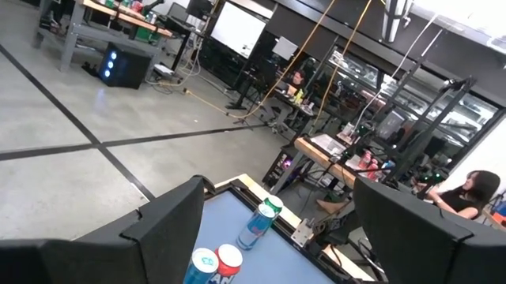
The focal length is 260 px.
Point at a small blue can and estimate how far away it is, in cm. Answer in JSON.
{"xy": [261, 221], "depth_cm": 70.4}
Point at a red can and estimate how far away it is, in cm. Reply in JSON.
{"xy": [229, 255], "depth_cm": 52.8}
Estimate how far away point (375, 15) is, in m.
3.744
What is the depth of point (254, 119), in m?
4.936
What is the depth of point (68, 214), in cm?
145.4
